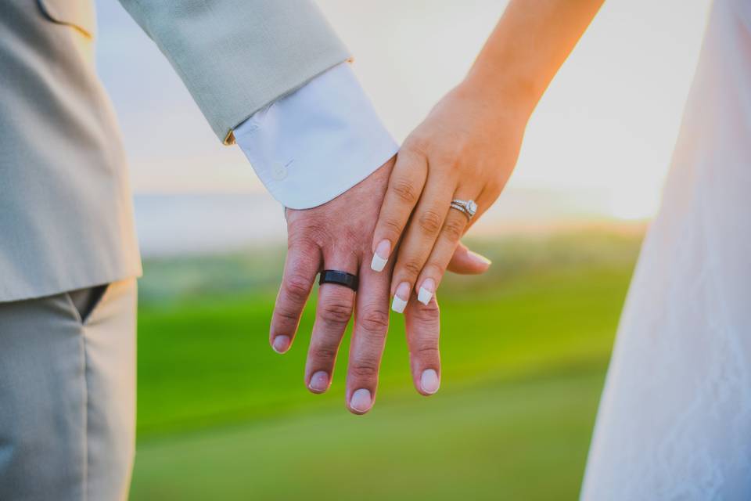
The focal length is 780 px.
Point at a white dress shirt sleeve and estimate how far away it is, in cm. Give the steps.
Location: (316, 141)
Opposite edges: (255, 169), (375, 113)
Size in pixels = √((375 − 255)² + (169 − 113)²) = 132 px
Physical size ≈ 7.5 cm
Depth = focal length × physical size / size in pixels = 780 × 7.5 / 132 = 44.3 cm
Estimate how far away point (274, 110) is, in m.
0.434
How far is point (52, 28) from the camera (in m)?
0.373
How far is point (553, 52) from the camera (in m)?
0.463
